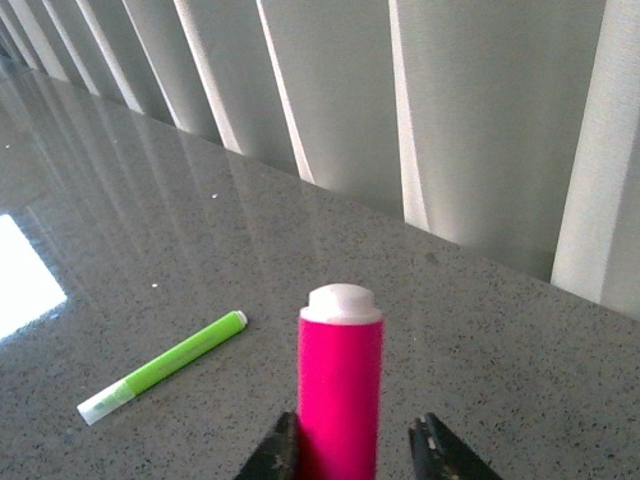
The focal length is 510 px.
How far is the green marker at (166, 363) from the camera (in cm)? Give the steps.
True size ≈ 13.6 cm
Opposite edges: (83, 415), (245, 315)
Size in the image = sqrt((245 - 83)^2 + (415 - 315)^2) = 190 px
Distance = focal length * true size / size in the image = 510 * 13.6 / 190 = 36.5 cm
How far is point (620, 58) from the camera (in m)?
0.231
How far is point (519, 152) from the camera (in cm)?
37.0
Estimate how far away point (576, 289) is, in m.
0.348
